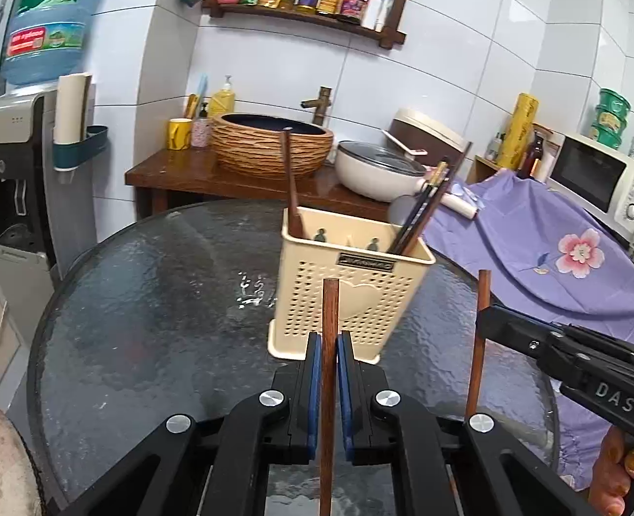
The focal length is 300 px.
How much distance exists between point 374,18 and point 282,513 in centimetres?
127.0

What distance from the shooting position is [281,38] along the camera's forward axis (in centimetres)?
91.4

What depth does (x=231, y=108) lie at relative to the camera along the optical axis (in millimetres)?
1011

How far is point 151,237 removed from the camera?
471 mm

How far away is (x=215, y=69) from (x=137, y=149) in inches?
18.75

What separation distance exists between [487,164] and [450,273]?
2.721 ft

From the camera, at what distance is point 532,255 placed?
74.5cm

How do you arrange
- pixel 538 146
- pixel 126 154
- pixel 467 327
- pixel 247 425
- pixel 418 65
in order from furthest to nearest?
pixel 418 65 > pixel 538 146 > pixel 126 154 > pixel 467 327 > pixel 247 425

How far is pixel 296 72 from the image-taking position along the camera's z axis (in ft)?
3.27

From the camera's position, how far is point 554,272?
0.66 m

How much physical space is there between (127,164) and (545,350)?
97.9cm

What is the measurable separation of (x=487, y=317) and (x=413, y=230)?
167mm

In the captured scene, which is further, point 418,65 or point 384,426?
point 418,65

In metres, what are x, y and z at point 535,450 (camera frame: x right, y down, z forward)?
(0.277, 0.248, 0.252)

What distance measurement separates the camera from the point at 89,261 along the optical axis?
0.38 meters

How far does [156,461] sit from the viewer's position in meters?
0.06

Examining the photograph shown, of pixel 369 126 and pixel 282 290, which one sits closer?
pixel 282 290

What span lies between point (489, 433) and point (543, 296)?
0.81 metres

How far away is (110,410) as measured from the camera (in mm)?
214

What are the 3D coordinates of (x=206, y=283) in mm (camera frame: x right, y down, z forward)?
(-157, 35, 411)

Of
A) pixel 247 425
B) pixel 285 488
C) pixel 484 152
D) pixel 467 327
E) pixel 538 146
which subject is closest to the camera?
pixel 247 425

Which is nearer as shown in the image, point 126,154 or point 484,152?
point 126,154

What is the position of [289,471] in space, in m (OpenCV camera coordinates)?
(-0.027, 0.189, 0.219)
